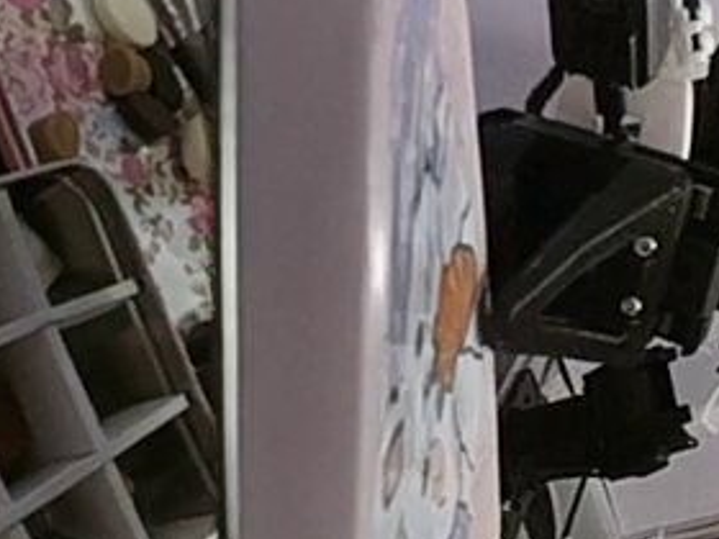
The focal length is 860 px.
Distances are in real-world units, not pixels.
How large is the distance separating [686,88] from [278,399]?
240 millimetres

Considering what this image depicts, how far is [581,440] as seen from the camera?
64.4 centimetres

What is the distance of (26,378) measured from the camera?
0.251 meters

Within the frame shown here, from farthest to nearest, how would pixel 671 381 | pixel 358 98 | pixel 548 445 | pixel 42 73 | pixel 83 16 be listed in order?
pixel 548 445
pixel 671 381
pixel 83 16
pixel 42 73
pixel 358 98

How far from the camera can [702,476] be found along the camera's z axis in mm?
858

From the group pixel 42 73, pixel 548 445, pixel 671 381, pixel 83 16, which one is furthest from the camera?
pixel 548 445

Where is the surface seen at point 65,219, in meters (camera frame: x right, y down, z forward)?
(-0.103, -0.018, 0.292)

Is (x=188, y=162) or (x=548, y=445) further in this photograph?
(x=548, y=445)

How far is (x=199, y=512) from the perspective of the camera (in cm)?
29.7

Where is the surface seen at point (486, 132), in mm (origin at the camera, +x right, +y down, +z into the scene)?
(42, -45, 281)

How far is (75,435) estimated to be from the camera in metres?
0.249

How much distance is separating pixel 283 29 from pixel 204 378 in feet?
1.006

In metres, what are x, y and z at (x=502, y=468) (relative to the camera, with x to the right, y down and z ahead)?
(0.111, 0.153, 0.650)

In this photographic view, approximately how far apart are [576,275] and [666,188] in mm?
45

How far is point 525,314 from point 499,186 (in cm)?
5.1

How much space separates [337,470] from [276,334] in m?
0.012

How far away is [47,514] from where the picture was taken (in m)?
0.257

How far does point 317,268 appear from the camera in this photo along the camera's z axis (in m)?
0.066

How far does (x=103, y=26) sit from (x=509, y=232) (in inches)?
8.80

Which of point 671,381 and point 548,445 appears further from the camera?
point 548,445

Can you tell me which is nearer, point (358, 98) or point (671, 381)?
point (358, 98)

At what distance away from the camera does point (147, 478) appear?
0.983 feet

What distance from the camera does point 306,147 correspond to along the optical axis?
65 millimetres
